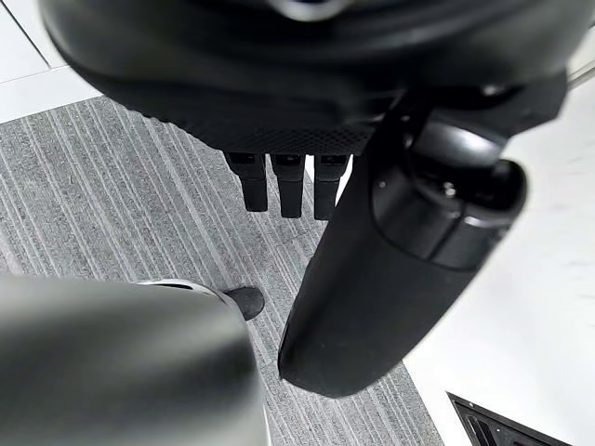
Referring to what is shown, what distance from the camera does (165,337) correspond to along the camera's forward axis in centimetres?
7.0

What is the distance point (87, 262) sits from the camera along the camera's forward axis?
1.701 feet

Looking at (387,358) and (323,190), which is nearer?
(387,358)

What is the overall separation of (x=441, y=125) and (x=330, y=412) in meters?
0.67

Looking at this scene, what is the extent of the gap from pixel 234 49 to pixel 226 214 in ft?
1.90

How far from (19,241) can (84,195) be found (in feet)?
0.43

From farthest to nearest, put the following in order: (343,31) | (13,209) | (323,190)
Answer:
1. (13,209)
2. (323,190)
3. (343,31)

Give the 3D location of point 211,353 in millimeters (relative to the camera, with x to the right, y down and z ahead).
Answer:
(-29, 34, 81)

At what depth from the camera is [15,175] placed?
0.51 meters

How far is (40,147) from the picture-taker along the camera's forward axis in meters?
0.53

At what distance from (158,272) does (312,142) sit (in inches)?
22.26

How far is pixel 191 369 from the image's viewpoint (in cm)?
7.3

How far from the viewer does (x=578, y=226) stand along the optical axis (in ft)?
0.78

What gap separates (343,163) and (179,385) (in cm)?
9.4

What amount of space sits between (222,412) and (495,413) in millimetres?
542

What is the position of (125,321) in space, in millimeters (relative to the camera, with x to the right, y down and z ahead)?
(-44, 20, 65)

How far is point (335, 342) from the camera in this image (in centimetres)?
6.0

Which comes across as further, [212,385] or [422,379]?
[422,379]

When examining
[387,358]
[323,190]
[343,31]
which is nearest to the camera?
[343,31]

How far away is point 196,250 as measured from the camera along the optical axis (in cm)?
56.8

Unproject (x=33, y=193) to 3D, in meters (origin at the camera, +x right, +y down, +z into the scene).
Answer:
(-0.517, -0.077, 0.512)

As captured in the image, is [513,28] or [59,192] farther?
[59,192]

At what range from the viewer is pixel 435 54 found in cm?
4.1
